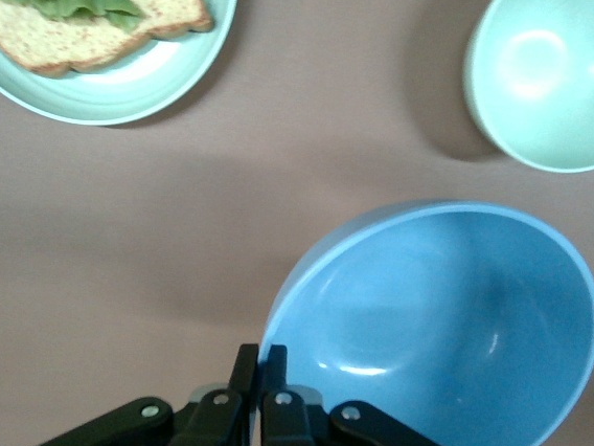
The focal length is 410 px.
[INFO] dist point <467, 249> to point <486, 407> (inches): 2.8
[INFO] larger camera distance point <552, 138> or point <467, 249>: point <552, 138>
[INFO] farther from lens, point <242, 296> or point <144, 51>: point <242, 296>
[INFO] estimated 3D distance, point <593, 42> to point <552, 138> (inches): 2.7
[INFO] depth to point <593, 42> (inches): 11.1
[INFO] camera depth of point <565, 333> (inches): 6.4
[INFO] 3D dist point <565, 333> to point <144, 51> (inches): 11.4
